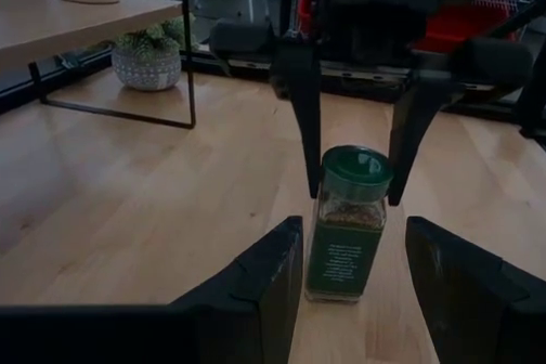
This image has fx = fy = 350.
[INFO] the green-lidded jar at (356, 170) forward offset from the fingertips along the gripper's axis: 91 millimeters
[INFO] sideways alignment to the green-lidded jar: Right: 8 millimeters
